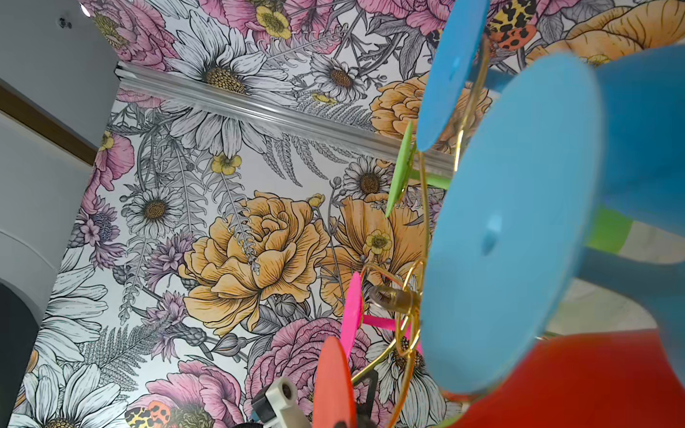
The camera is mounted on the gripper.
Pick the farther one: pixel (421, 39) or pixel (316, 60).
Pixel (316, 60).
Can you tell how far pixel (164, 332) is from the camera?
0.711 meters.
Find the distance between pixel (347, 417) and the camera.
0.084 meters.
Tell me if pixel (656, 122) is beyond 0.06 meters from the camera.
Yes.
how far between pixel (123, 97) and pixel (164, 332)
0.534 meters.
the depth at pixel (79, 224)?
0.750 meters.
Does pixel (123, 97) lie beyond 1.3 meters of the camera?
No.
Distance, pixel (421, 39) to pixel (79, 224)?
0.797 meters.
